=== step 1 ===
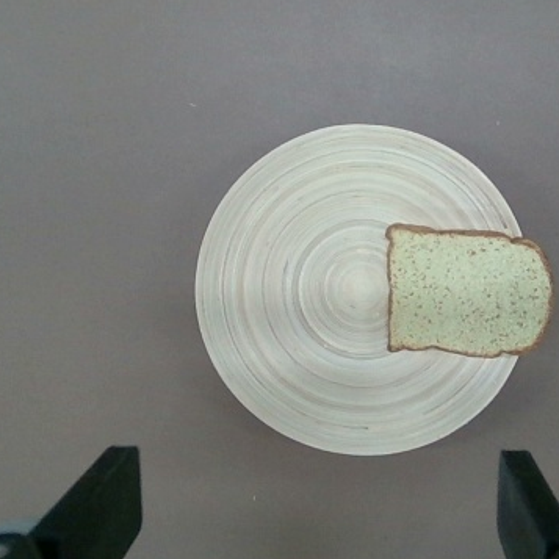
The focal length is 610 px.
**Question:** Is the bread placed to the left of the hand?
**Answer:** No.

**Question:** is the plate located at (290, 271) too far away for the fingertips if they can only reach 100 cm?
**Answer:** No.

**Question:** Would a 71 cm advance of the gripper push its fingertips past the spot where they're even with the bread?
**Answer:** Yes.

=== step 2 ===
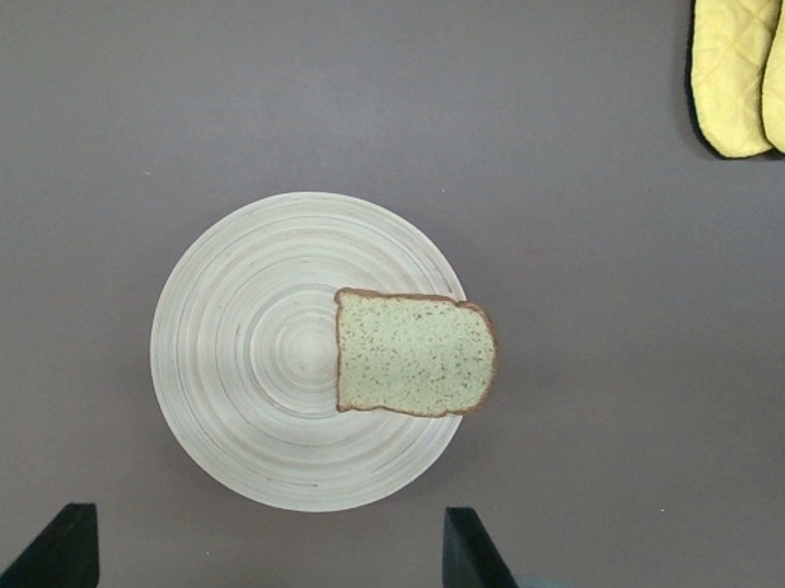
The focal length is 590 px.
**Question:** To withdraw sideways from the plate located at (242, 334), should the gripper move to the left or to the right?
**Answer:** Right.

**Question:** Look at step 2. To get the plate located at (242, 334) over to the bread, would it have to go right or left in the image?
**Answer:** Right.

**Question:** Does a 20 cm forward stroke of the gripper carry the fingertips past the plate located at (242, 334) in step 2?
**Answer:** No.

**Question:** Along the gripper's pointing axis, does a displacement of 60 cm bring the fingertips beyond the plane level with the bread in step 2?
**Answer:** Yes.

